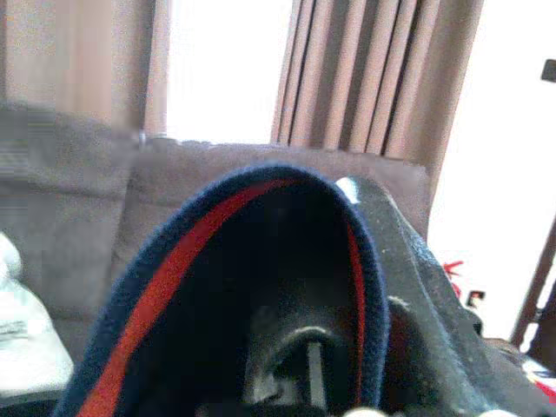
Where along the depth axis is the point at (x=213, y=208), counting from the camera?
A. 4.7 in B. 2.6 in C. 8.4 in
B
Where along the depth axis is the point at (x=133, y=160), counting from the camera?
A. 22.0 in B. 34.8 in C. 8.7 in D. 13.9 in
B
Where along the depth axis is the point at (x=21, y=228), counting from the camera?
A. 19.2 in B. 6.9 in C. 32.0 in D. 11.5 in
C
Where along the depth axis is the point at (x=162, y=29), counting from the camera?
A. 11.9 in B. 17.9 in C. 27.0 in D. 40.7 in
D
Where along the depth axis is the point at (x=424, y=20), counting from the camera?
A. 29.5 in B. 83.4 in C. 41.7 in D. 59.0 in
C
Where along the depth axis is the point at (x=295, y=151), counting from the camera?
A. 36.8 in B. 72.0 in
A
